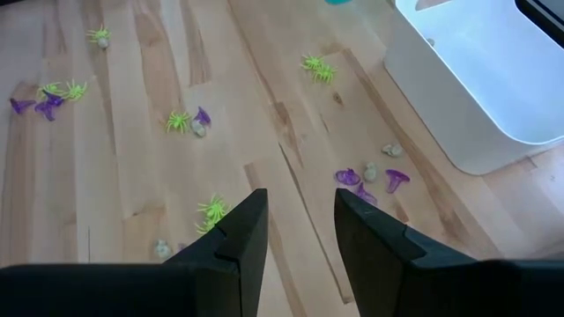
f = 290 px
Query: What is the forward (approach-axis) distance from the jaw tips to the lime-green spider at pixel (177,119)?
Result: approximately 23 cm
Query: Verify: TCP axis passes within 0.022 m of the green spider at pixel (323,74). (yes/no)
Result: no
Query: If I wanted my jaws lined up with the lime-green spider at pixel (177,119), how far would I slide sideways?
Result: 13 cm to the left
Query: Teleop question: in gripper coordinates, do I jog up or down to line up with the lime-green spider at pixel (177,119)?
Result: down
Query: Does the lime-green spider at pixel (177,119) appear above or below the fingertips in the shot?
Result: above
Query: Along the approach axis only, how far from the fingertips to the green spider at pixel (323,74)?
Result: approximately 27 cm
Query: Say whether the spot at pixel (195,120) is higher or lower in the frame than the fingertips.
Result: higher
